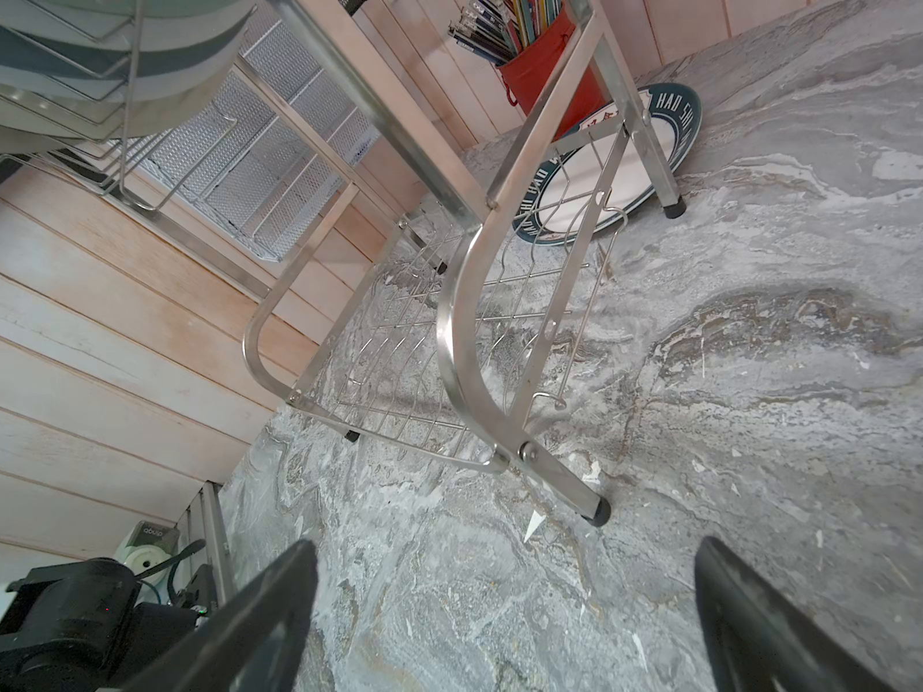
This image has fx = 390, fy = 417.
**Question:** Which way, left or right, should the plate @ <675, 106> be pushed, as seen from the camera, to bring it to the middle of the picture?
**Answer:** left

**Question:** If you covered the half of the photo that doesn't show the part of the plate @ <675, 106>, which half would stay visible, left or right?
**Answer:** right

